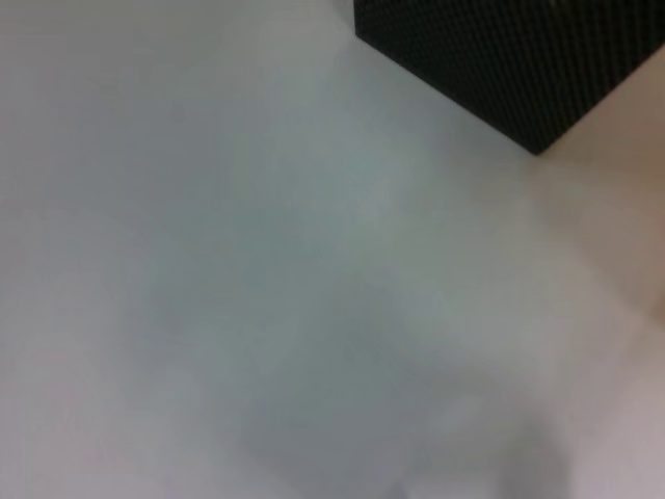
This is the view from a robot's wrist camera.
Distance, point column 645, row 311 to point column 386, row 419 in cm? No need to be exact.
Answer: The distance is about 9cm.
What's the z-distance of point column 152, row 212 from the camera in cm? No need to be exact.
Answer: The camera is 20cm from point column 152, row 212.
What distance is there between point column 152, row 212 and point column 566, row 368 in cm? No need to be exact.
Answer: Just about 14cm.
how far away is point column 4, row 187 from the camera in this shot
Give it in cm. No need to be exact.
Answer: The depth is 20cm.
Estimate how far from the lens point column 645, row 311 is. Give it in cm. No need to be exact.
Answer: The depth is 19cm.
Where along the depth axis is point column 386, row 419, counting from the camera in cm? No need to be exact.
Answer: About 19cm from the camera.
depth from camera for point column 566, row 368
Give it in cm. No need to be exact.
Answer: About 19cm.
